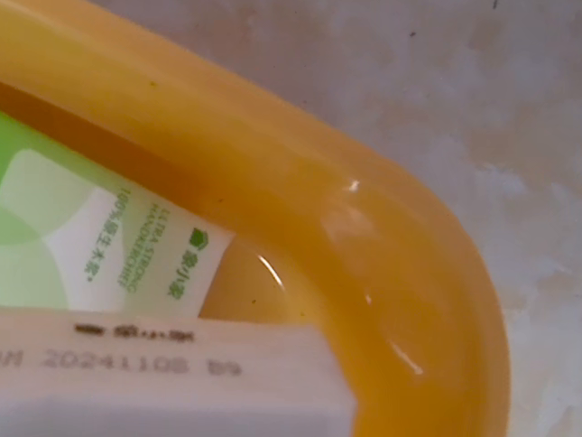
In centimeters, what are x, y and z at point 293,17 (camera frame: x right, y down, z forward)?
(-0.2, -5.2, 19.0)

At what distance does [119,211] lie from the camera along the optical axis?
0.444ft

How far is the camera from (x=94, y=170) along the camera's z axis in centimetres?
13.3

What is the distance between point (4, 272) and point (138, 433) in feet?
0.241

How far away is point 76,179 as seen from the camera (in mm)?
131

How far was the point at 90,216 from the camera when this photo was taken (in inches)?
5.20

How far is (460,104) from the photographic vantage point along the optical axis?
0.212m

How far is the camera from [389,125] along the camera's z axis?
20.2 cm

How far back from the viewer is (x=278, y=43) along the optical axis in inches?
7.40

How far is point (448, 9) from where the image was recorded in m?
0.210

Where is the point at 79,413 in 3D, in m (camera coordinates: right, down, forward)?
(-0.024, 0.021, 0.065)

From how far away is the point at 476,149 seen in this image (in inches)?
8.42

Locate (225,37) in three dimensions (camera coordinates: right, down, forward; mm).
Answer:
(-20, -47, 182)
